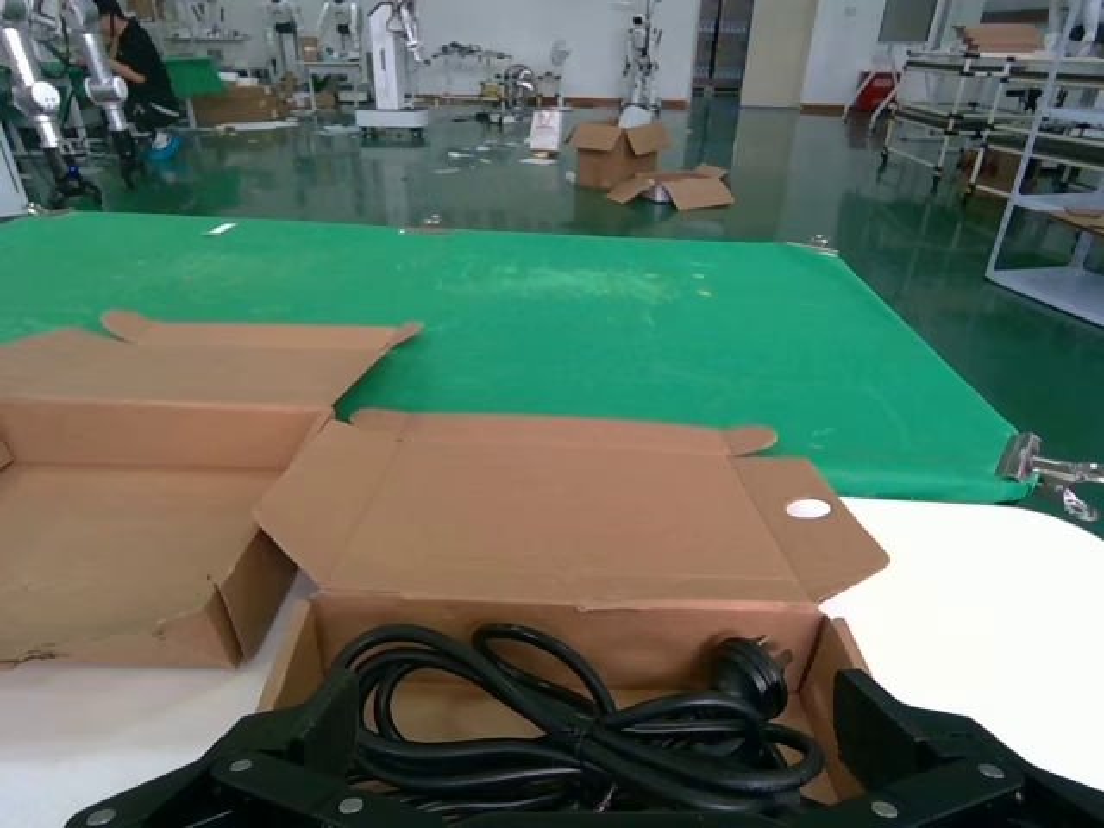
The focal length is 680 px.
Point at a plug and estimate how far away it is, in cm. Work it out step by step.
Location: (749, 664)
Edge pixels: (717, 650), (787, 690)
Apparent span = √((787 − 717)² + (690 − 650)²) = 81 px
True span ≈ 3.3 cm
Depth = focal length × true span ÷ apparent span = 680 × 3.3 ÷ 81 = 27.7 cm
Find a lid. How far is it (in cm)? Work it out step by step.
Location: (542, 509)
Edge pixels: (265, 497), (859, 526)
Apparent span = √((859 − 265)² + (526 − 497)²) = 595 px
True span ≈ 31.5 cm
Depth = focal length × true span ÷ apparent span = 680 × 31.5 ÷ 595 = 36.0 cm
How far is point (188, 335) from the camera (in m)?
0.633
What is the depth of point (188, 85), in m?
4.852
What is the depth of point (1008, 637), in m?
0.359
